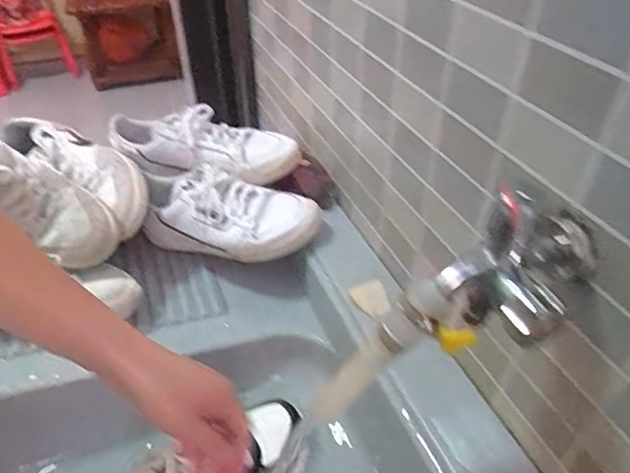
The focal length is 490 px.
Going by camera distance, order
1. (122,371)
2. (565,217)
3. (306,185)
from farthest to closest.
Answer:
(306,185) > (122,371) > (565,217)

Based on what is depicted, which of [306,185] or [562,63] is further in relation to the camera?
[306,185]

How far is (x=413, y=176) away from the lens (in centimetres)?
48.6

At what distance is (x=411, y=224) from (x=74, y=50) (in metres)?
2.531

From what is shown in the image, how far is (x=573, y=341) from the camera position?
1.102 ft

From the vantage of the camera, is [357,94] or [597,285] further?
[357,94]

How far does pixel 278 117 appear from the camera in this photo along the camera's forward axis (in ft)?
2.796

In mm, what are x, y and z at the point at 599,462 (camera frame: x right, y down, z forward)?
(204, 161, 353)

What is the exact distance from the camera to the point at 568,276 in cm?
32.3

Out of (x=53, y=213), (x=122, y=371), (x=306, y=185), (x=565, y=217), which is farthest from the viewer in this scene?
(x=306, y=185)

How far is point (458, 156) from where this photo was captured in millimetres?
409

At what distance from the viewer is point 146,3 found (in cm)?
237.1

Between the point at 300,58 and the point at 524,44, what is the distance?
408 mm

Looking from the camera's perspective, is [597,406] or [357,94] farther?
[357,94]

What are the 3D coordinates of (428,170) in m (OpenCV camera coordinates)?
(0.105, -0.061, 0.458)

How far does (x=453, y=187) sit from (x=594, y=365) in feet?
0.576

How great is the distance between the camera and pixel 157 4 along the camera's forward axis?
2348 millimetres

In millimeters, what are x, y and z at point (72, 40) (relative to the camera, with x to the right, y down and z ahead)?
(-1200, -970, 2448)

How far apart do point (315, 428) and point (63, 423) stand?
0.953 ft

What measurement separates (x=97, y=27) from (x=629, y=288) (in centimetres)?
268.5

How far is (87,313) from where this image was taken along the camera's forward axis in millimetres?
374

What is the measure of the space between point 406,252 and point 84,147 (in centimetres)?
43.3

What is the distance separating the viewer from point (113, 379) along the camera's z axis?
1.226 feet
